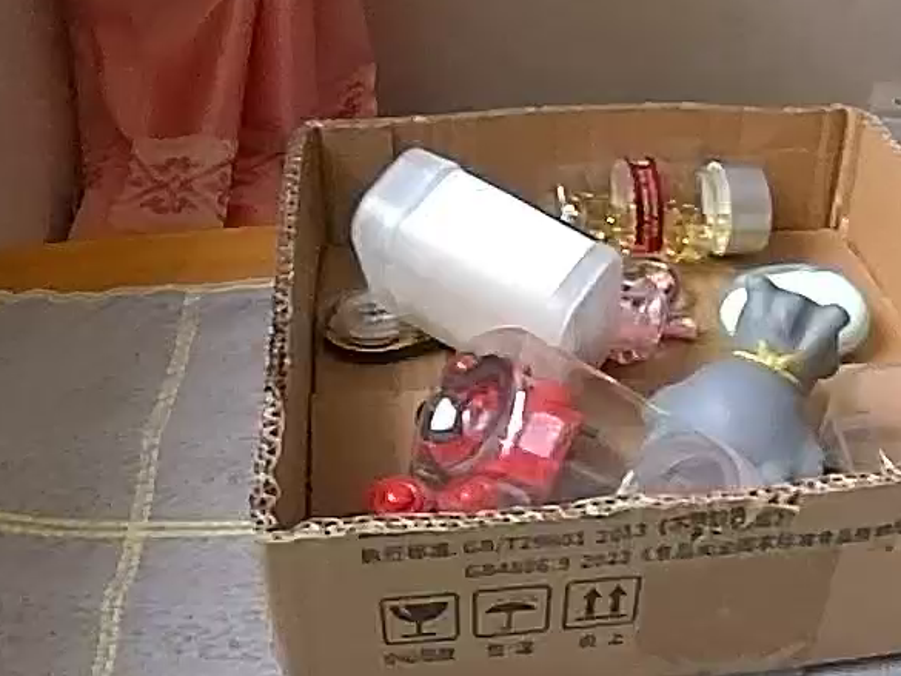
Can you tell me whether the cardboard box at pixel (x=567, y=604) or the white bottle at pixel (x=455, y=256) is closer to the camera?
cardboard box

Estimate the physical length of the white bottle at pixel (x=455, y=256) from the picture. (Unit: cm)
9.5

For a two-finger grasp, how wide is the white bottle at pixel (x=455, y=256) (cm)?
5.5

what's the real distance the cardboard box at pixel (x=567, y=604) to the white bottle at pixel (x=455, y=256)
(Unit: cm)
12.8

